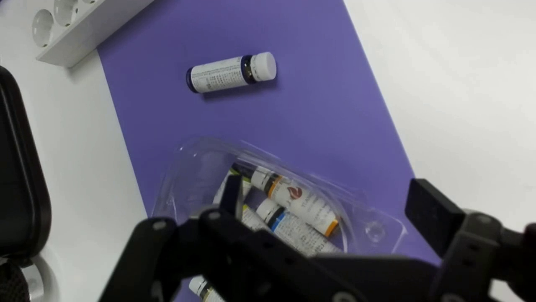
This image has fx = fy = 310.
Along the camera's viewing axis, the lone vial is 10.0 in out.
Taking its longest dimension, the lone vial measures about 3.1 in.
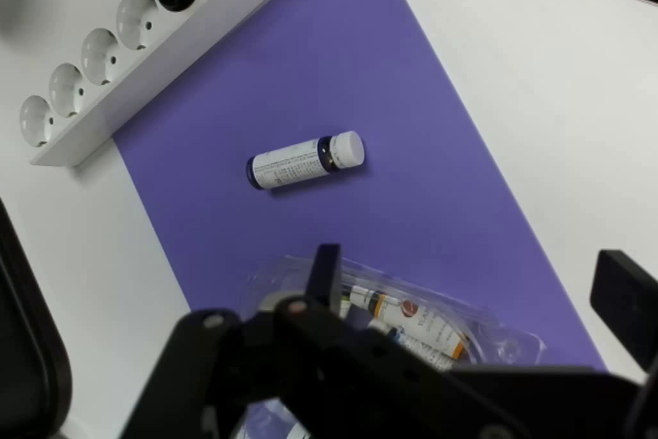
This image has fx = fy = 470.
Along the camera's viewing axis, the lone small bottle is 11.6 in out.
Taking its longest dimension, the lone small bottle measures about 3.2 in.
